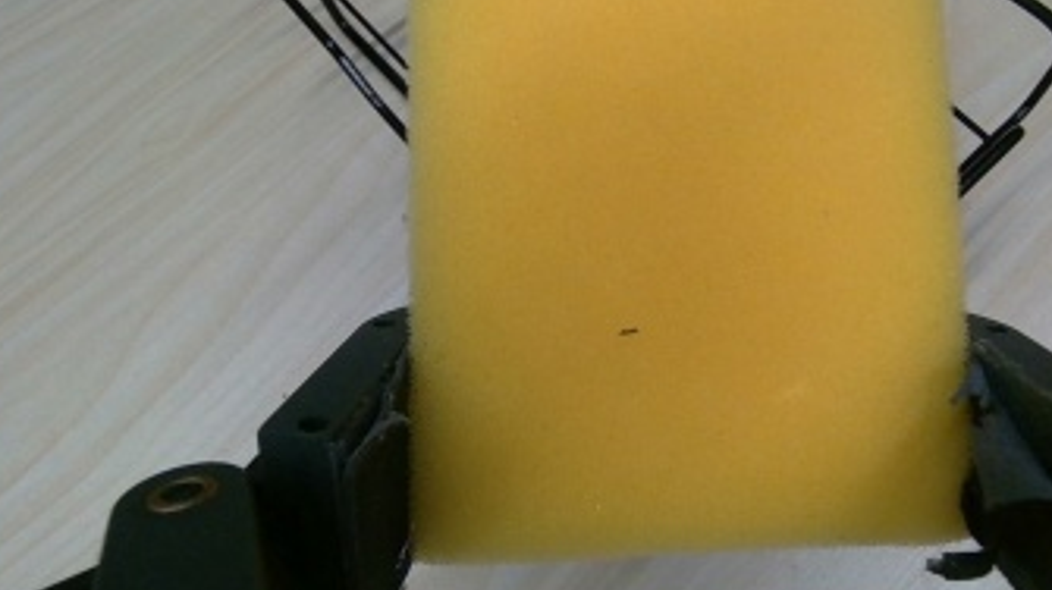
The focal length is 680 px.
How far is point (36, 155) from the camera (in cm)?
23.9
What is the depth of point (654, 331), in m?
0.08
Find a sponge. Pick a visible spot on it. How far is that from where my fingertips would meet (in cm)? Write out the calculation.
Where the fingertips would meet: pixel (677, 359), depth ≈ 11.4 cm
Sponge: pixel (689, 321), depth ≈ 7.9 cm
Ahead = object depth - fingertip depth = 7.9 - 11.4 = -3.5 cm
Right of the fingertips ≈ -0.1 cm
Down from the fingertips ≈ -0.7 cm
Distance = √(ahead² + right² + down²) = √((-3.5)² + (-0.1)² + (-0.7)²) = 3.6 cm
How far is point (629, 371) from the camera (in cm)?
7.9
